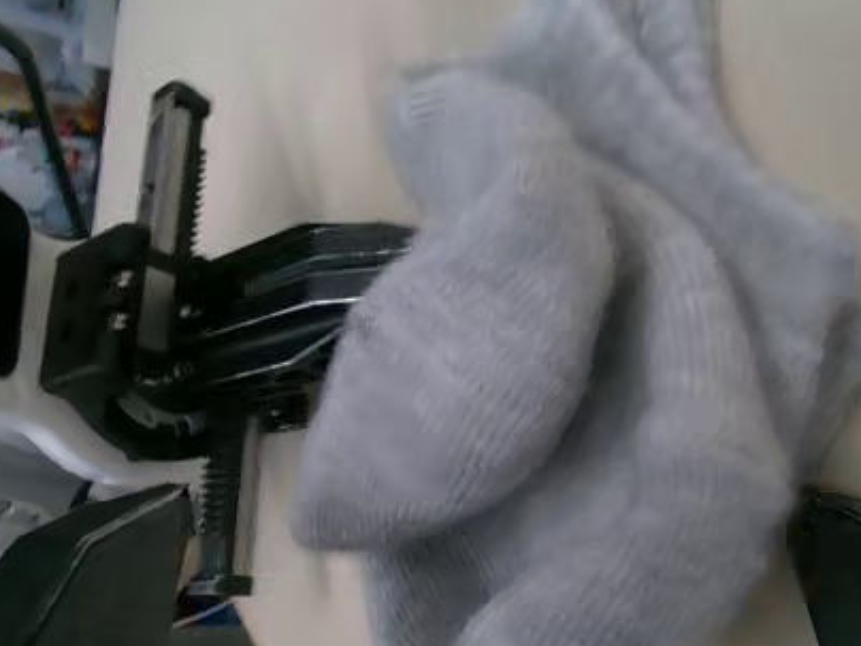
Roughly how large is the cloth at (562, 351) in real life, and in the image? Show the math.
True size ≈ 7.0 cm
Endpoints: (295, 510), (812, 203)
Size in the image = √((812 − 295)² + (510 − 203)²) = 601 px
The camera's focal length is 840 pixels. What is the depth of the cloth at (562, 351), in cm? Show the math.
Distance = focal length × true size / size in the image = 840 × 7.0 / 601 = 9.8 cm
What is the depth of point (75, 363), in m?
0.175
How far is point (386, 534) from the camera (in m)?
0.099
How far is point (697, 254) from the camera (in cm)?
9.1
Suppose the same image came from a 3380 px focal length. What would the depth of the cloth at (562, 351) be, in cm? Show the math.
Distance = focal length × true size / size in the image = 3380 × 7.0 / 601 = 39.4 cm
